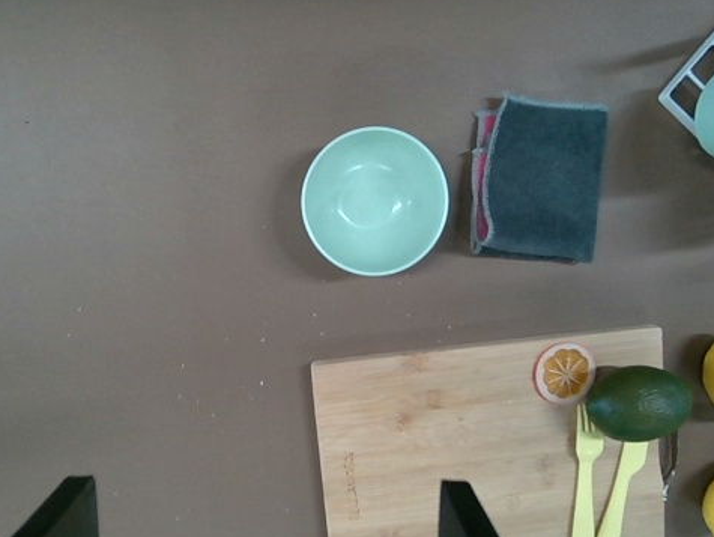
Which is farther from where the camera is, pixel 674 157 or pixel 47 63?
pixel 674 157

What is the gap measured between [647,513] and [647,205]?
29.8cm

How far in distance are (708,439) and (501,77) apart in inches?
15.98

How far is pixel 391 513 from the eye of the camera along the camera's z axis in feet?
1.797

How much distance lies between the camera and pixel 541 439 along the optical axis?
556mm

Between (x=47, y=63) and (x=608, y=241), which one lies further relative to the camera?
(x=608, y=241)

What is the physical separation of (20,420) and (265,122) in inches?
14.00

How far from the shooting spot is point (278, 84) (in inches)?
19.97

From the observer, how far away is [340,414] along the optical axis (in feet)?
1.740

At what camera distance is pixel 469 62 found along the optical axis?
20.63 inches

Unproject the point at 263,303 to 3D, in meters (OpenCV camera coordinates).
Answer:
(-0.086, 0.032, 0.526)

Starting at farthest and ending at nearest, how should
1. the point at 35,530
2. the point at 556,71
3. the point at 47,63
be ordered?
the point at 556,71, the point at 47,63, the point at 35,530

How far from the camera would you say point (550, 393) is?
0.548m

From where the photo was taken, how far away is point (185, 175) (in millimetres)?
506

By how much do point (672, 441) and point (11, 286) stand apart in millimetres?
642

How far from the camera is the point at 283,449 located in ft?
1.783

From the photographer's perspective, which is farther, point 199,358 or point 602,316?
point 602,316

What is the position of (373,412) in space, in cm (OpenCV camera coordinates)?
(1.4, 13.3, 53.4)

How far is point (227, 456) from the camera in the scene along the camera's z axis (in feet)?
1.766

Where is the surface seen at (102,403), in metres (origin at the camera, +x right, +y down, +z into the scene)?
(-0.236, 0.126, 0.520)

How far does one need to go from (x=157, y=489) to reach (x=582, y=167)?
49.0 cm

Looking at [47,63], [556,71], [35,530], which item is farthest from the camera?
[556,71]

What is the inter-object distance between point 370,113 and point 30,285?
34.1cm
